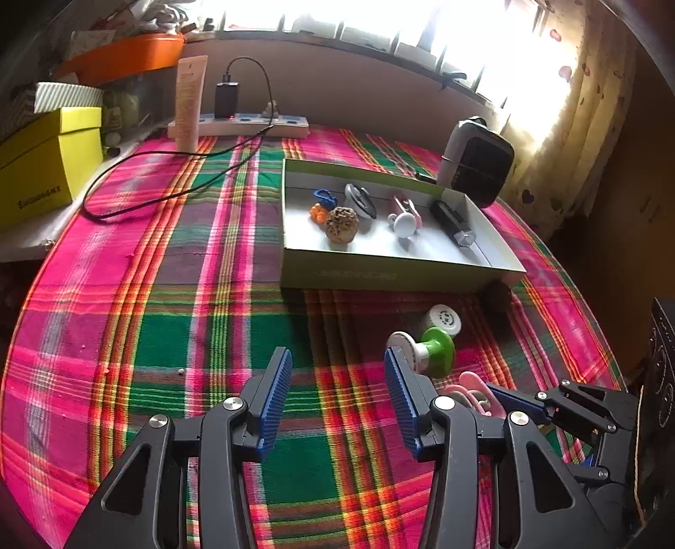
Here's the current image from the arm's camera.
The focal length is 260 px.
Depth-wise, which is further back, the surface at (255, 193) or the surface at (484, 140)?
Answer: the surface at (484, 140)
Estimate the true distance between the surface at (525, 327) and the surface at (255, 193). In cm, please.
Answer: roughly 31.4 centimetres
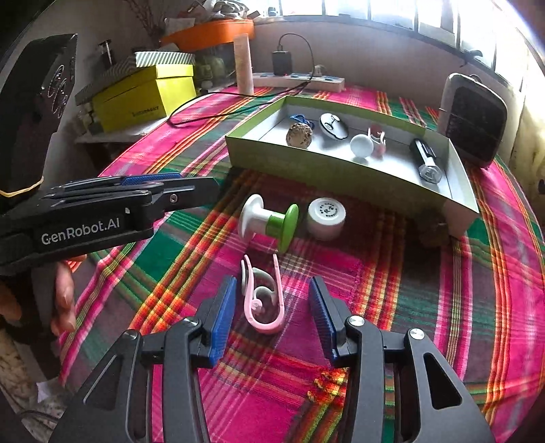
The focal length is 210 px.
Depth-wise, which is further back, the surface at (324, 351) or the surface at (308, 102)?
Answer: the surface at (308, 102)
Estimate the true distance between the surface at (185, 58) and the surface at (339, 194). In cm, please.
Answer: roughly 53.3 centimetres
